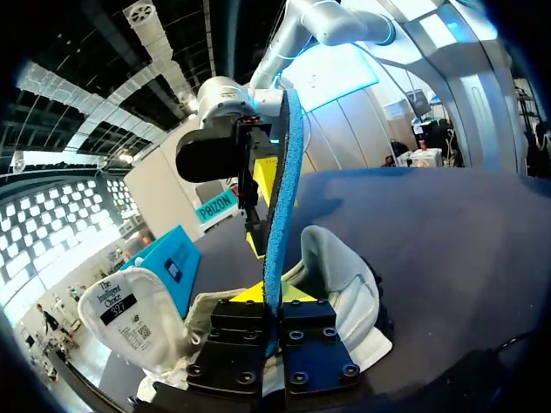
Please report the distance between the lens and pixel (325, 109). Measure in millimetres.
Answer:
2129 millimetres
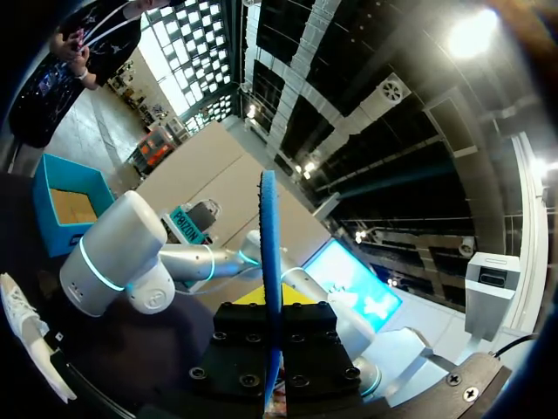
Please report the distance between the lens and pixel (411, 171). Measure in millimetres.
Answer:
4190 millimetres
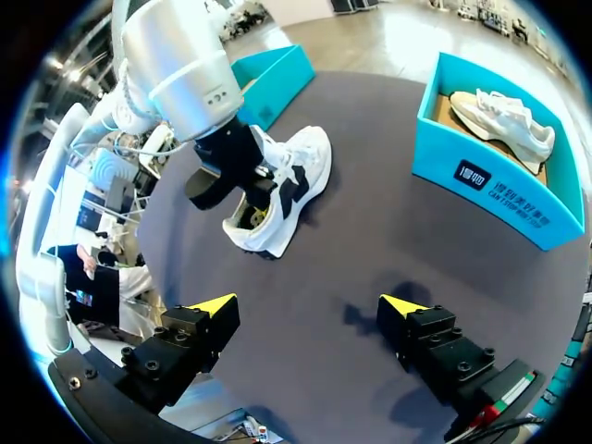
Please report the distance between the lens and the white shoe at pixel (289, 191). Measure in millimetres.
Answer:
325 millimetres
